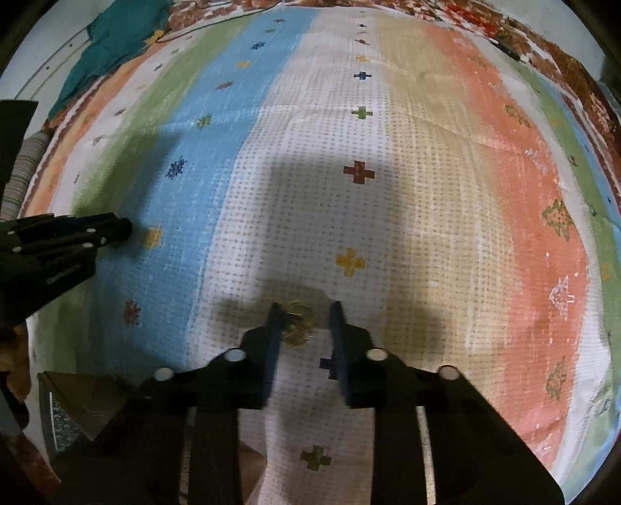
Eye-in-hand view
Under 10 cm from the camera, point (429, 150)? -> No.
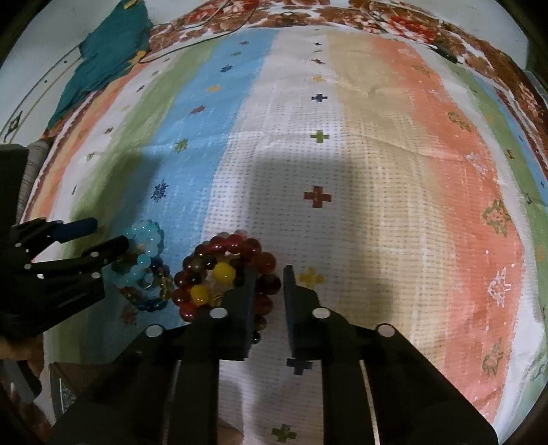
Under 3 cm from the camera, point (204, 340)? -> No.
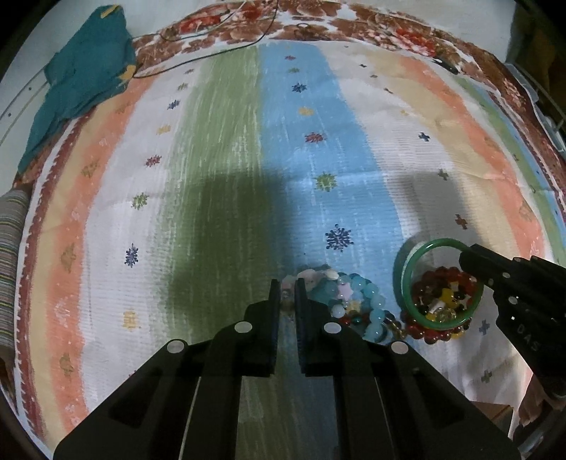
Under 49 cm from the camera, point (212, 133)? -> Yes.
